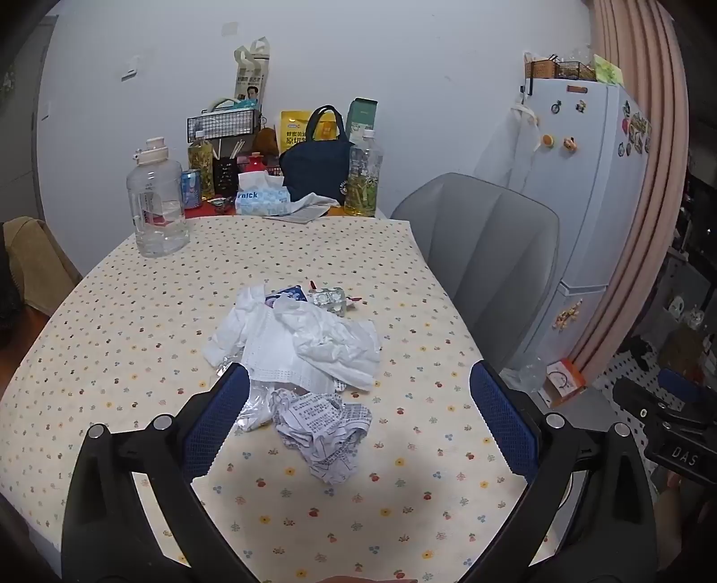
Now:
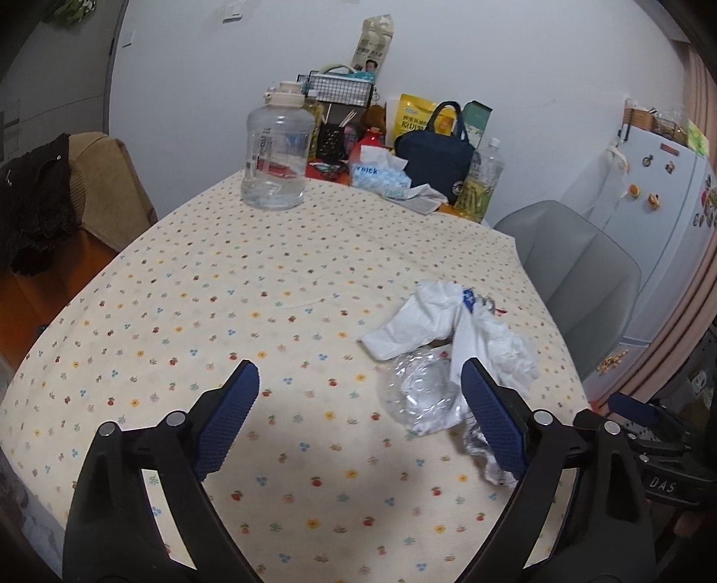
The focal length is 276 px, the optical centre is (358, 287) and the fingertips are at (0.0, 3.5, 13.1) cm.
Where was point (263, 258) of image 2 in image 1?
[146, 301]
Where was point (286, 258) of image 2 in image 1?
[163, 296]
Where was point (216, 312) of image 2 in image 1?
[109, 351]
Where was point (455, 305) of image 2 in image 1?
[258, 305]
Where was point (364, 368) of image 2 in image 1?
[207, 377]
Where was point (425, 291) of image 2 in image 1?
[240, 299]
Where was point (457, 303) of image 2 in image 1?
[260, 303]
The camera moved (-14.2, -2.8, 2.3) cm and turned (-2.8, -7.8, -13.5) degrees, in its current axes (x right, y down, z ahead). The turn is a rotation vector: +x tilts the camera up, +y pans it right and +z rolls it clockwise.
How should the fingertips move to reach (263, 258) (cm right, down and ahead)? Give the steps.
Same point in image 1: (146, 301)
Lens distortion: too large to triangulate
Estimated depth ≈ 33.6 cm
Right of the camera ≈ -12.1 cm
Down from the camera ≈ -3.6 cm
From the fingertips = (right, down, depth) - fingertips = (-12.1, -3.6, 33.6) - (0.0, 3.5, 13.1) = (-12.1, -7.1, 20.5) cm
Is that point where the fingertips would close? no
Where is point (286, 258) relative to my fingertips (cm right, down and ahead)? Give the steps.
Same point in image 1: (163, 296)
Lens distortion: too large to triangulate
Estimated depth ≈ 34.6 cm
Right of the camera ≈ -9.2 cm
Down from the camera ≈ -3.7 cm
From the fingertips = (right, down, depth) - fingertips = (-9.2, -3.7, 34.6) - (0.0, 3.5, 13.1) = (-9.2, -7.2, 21.5) cm
Is that point where the fingertips would close? no
